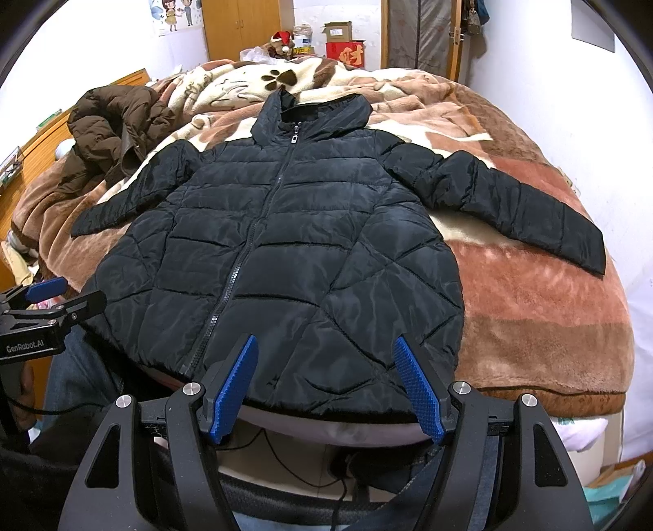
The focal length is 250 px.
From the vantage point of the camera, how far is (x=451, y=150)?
48.1 cm

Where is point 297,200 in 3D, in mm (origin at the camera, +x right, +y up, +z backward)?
(-42, 112, -370)

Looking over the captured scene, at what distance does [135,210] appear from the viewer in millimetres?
415

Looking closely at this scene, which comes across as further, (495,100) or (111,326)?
(495,100)

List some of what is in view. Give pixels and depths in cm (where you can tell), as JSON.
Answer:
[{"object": "floor", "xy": [285, 449], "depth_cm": 52.3}, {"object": "wardrobe", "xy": [241, 29]}]

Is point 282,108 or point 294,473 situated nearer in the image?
point 294,473

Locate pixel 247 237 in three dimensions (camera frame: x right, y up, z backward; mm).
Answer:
(-107, 51, -332)

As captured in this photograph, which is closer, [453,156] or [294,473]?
[453,156]

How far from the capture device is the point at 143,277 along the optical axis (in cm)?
27.8

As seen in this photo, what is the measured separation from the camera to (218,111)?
2.365 ft

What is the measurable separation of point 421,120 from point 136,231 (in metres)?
0.78

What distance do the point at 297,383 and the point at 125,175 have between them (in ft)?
2.46

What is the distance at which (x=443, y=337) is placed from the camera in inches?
8.04

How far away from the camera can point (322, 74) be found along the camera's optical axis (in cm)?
66.8

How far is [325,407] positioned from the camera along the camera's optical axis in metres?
0.18

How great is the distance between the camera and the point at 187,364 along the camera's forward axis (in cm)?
20.8

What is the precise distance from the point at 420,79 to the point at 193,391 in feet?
3.55

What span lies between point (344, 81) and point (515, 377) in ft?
2.96
